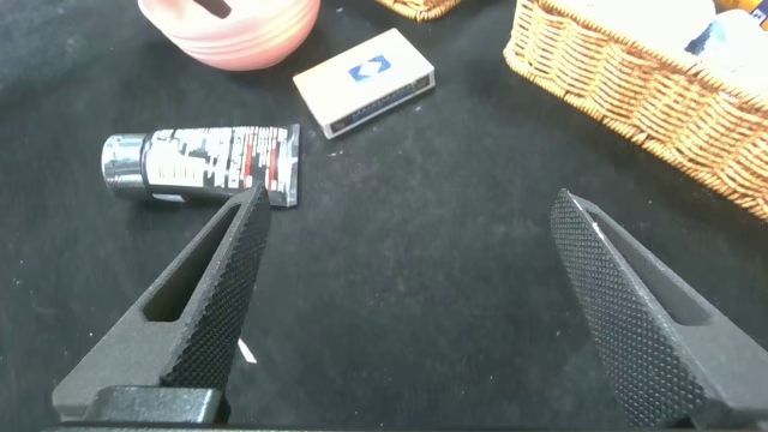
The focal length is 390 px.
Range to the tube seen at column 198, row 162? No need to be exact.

27 cm

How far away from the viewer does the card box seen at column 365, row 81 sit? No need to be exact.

30 cm

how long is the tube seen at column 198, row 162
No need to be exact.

13 cm

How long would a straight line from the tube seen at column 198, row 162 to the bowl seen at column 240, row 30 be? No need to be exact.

10 cm

